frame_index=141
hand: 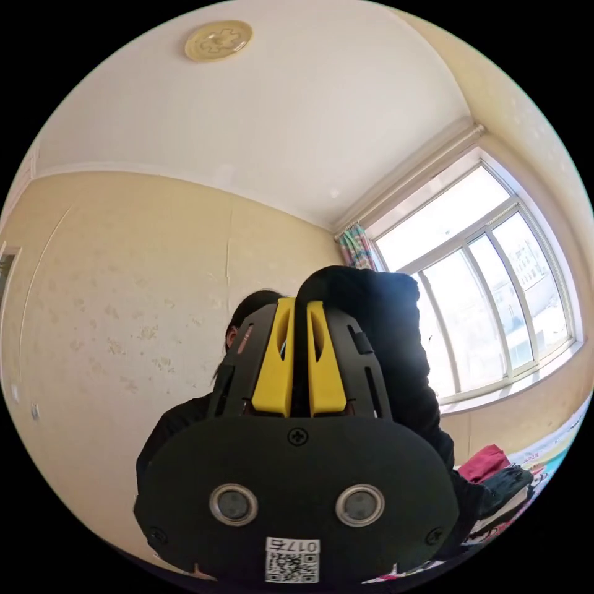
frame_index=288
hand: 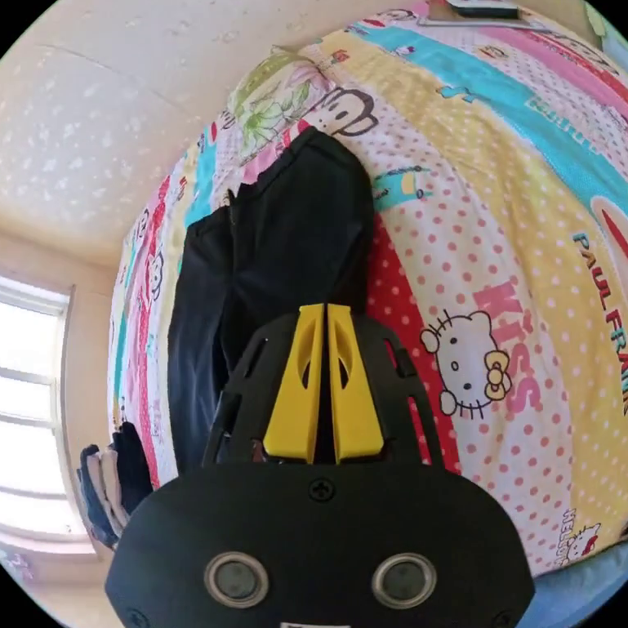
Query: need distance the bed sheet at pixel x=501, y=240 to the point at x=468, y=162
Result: 9.6 cm
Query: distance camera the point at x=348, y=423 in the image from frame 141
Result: 4.7 cm
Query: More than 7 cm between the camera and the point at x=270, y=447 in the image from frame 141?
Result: Nope
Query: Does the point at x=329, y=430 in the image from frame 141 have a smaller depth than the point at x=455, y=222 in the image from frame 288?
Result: Yep
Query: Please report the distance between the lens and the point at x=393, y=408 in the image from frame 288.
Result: 6.8 cm
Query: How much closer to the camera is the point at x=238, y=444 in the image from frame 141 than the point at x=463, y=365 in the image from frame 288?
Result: 11.1 cm
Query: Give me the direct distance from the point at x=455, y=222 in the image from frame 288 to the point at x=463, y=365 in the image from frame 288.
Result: 12.5 cm
